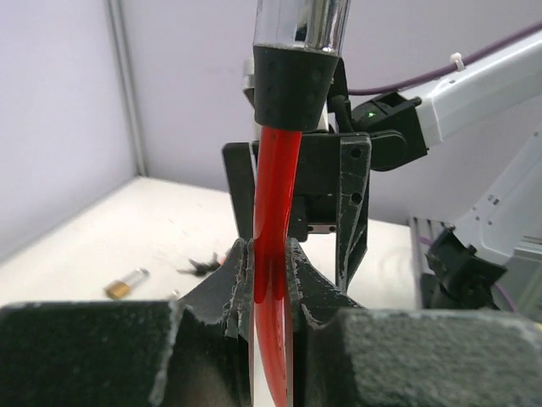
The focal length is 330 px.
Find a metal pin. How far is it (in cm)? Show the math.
Pixel: (119, 288)
Edges: (107, 295), (149, 272)
Apparent span = √((149 - 107)² + (295 - 272)²) = 48 px
Physical span ≈ 7.4 cm
Depth = focal length · physical span / apparent span = 330 · 7.4 / 48 = 50.9 cm
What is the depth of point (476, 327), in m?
0.032
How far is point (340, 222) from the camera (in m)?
0.238
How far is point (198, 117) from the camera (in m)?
0.820
